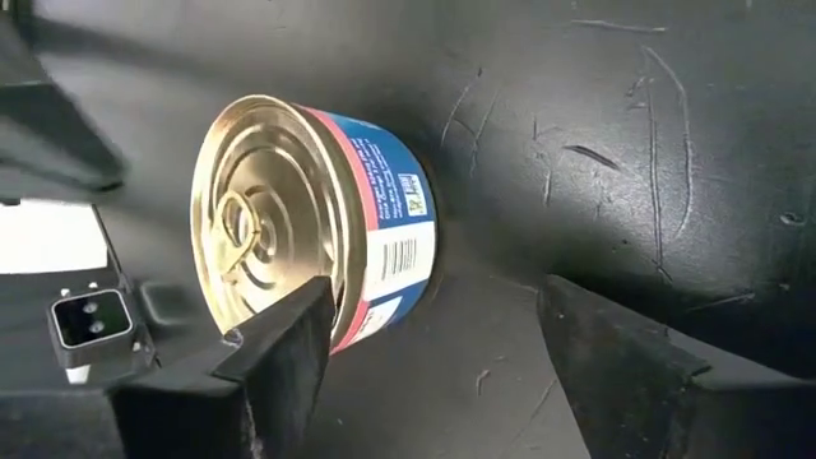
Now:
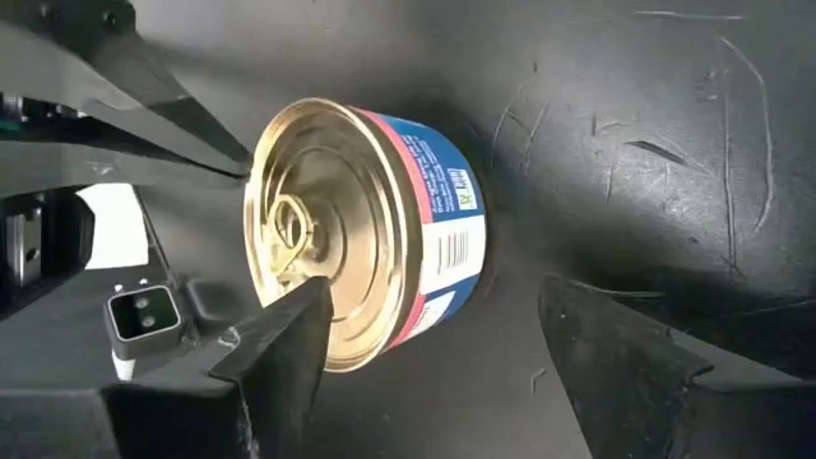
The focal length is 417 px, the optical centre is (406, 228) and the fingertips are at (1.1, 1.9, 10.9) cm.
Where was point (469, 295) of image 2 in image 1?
[417, 299]
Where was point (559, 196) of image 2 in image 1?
[502, 199]
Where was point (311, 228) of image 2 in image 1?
[259, 228]
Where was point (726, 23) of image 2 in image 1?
[652, 34]
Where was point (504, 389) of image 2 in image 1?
[451, 392]
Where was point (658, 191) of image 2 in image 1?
[593, 195]
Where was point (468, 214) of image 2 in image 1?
[417, 220]
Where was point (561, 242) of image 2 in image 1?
[504, 244]
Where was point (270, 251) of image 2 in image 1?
[217, 250]
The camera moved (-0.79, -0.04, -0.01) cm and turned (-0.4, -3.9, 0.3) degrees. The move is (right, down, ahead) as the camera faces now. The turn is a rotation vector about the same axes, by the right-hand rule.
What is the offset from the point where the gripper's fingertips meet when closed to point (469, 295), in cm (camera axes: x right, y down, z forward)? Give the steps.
Match in image 1: (417, 299)
Lens distortion: small
Corrected for the turn = (417, 299) rotated by (0.4, 3.9, -0.3) degrees = (446, 296)
Disparity in x = 446 - 469 = -23 px
Pixels from centre = 446 - 406 = 40 px
Depth = (focal length * move right - pixels from centre * move ahead) / disparity = (417 * (-0.79) - 40 * (-0.01)) / (-23) = (-329.43 - (-0.4)) / (-23) = -329.03 / (-23) = 14.3 cm
Right of the camera = (x - centre x) * depth / focal length = (469 - 406) * 14.3 / 417 = 2.2 cm
Down from the camera = (y - centre y) * depth / focal length = (295 - 228) * 14.3 / 417 = 2.3 cm
Offset = (right, down, depth) - fingertips = (2.2, 2.3, 14.3) - (1.1, 1.9, 10.9) = (1.1, 0.4, 3.4) cm
Would closing now pinch that exact spot? no
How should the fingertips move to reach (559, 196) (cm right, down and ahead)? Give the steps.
Match in image 1: (502, 199)
Lens distortion: small
Corrected for the turn = (502, 199) rotated by (0.4, 3.9, -0.3) degrees = (532, 195)
Disparity in x = 532 - 559 = -27 px
Pixels from centre = 532 - 406 = 126 px
Depth = (focal length * move right - pixels from centre * move ahead) / disparity = (417 * (-0.79) - 126 * (-0.01)) / (-27) = (-329.43 - (-1.26)) / (-27) = -328.17 / (-27) = 12.2 cm
Right of the camera = (x - centre x) * depth / focal length = (559 - 406) * 12.2 / 417 = 4.5 cm
Down from the camera = (y - centre y) * depth / focal length = (196 - 228) * 12.2 / 417 = -0.9 cm
Offset = (right, down, depth) - fingertips = (4.5, -0.9, 12.2) - (1.1, 1.9, 10.9) = (3.4, -2.8, 1.3) cm
Would closing now pinch that exact spot? no
